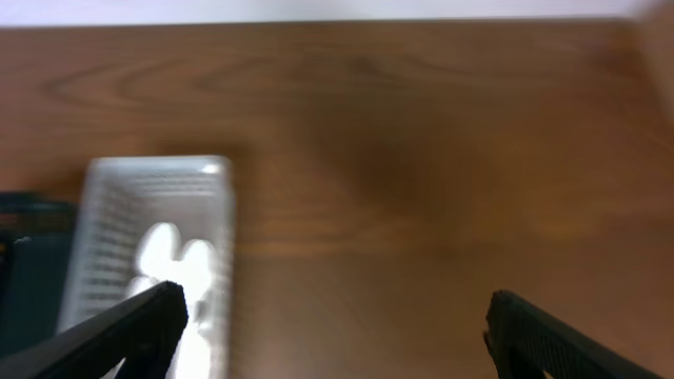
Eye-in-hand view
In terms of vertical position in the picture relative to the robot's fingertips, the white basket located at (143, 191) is further up.
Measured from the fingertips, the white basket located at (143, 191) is 0.370 meters away.
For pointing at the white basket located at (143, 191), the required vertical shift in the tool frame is down.
